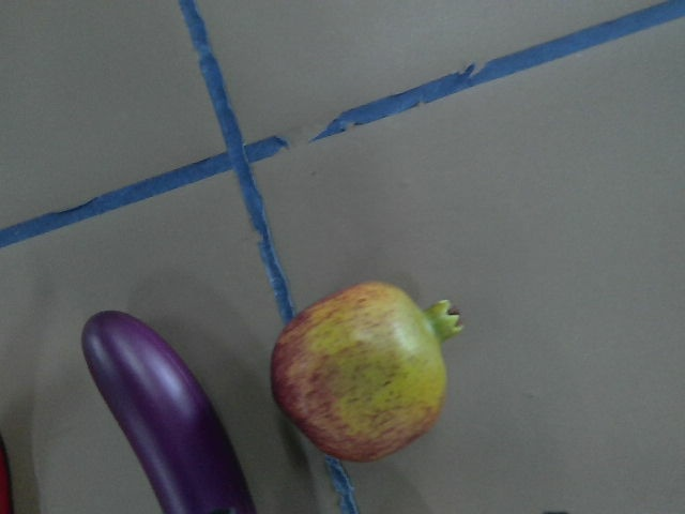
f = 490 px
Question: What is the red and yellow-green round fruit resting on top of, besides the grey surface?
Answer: A strip of blue tape

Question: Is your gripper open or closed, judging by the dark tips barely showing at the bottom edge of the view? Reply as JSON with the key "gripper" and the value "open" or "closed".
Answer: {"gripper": "open"}

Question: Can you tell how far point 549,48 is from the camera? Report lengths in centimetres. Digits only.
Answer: 25.5

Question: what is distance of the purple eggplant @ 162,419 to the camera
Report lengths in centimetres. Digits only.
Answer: 23.9

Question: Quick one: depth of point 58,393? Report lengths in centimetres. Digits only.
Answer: 27.8

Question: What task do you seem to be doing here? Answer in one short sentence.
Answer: I seem to be getting ready to pick up produce from a taped surface, though the exact goal isn't clear.

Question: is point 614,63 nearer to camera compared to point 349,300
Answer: no

